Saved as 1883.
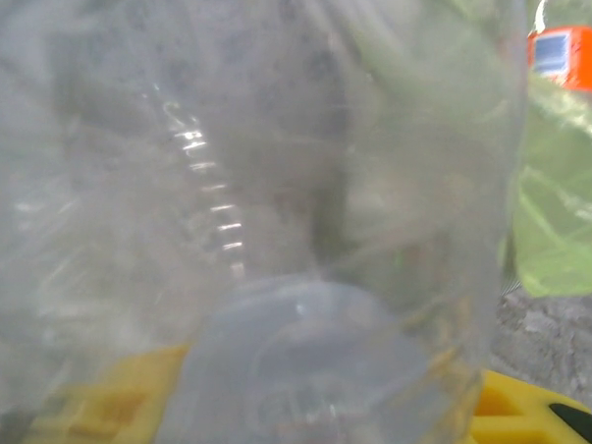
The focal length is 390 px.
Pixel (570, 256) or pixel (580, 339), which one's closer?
Pixel (570, 256).
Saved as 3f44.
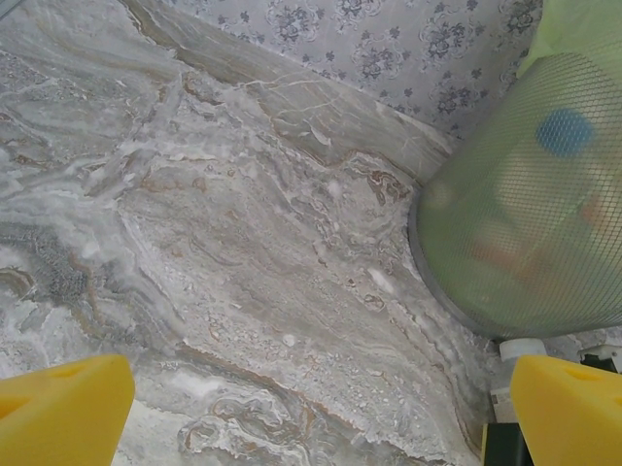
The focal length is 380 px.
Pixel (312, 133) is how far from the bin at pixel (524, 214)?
247 mm.
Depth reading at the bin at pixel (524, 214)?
281 mm.
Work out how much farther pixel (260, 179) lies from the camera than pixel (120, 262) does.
82 mm.
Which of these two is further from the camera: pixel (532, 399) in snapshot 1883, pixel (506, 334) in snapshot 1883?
Pixel (506, 334) in snapshot 1883.
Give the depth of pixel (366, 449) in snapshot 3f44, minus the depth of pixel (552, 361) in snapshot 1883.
-137 mm.
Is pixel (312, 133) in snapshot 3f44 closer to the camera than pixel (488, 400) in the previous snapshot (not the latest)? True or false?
False.
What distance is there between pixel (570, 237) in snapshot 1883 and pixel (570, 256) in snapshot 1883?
18 mm.
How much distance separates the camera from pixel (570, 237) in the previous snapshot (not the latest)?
204 mm.
